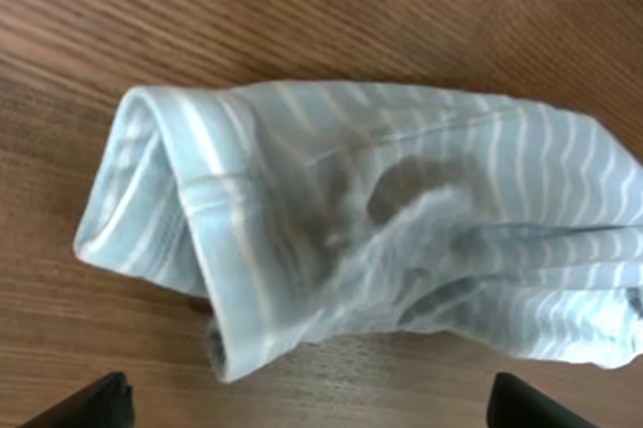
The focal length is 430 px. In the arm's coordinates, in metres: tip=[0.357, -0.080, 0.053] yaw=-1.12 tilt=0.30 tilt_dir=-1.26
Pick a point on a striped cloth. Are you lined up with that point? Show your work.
Striped cloth: pixel (350, 207)
Where the gripper would land: (276, 303)
Offset right in the picture ~ 0.028 m
Offset up in the picture ~ 0.020 m
Picture right, in the arm's axes = (cos(yaw), sin(yaw)) = (cos(-1.12), sin(-1.12)) = (0.436, -0.900)
Picture up, in the arm's axes = (-sin(yaw), cos(yaw)) = (0.900, 0.436)
Move = offset right * picture right + offset up * picture up = 0.028 * (0.436, -0.900) + 0.020 * (0.900, 0.436) = (0.030, -0.016) m
Target = tip + move = (0.357, -0.080) + (0.030, -0.016) = (0.387, -0.096) m
Distance to move = sqrt(0.030**2 + (-0.016)**2) = 0.034 m
Lined up (within 0.02 m)? 0.034 >= 0.02, so no
